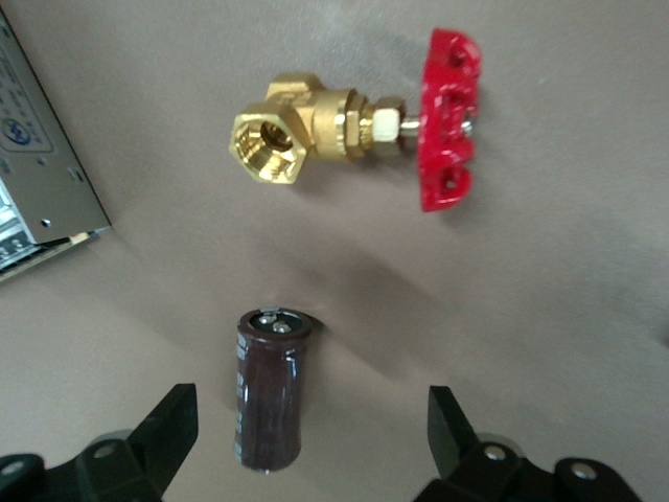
What's nearer the camera in this picture, the surface at (612, 302) or the surface at (128, 242)? -> the surface at (612, 302)
What's the depth to the surface at (457, 419)? -> 0.124 meters
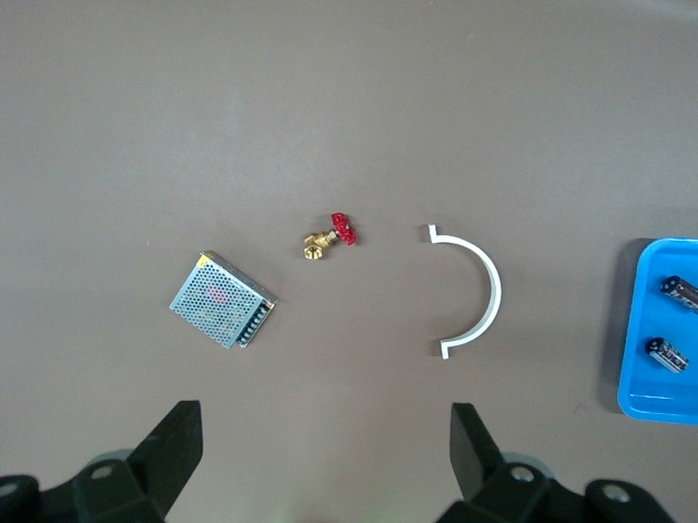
What's nearer the camera in this picture, the surface at (24, 313) or the surface at (622, 140)? -> the surface at (622, 140)
What's the depth to the surface at (637, 43)? -> 0.566 meters
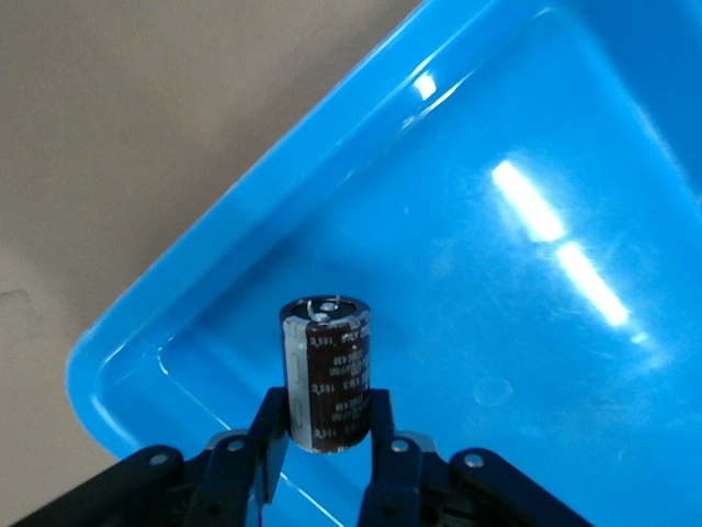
What's nearer the camera in this picture, the surface at (215, 444) or the surface at (348, 205)? -> the surface at (215, 444)
What's the depth to the surface at (286, 282)? -> 0.175 meters
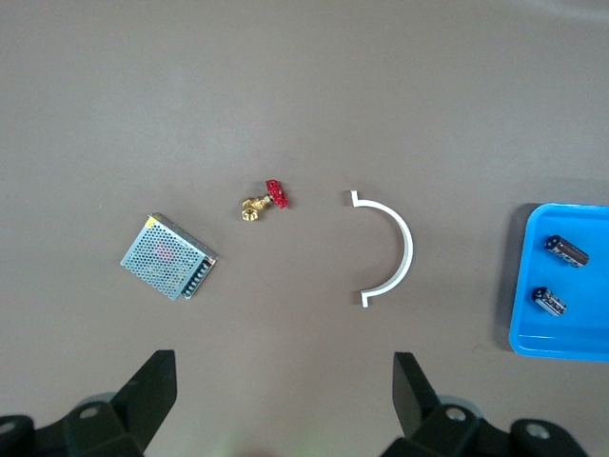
What's the depth to the surface at (548, 311)? -> 0.645 meters
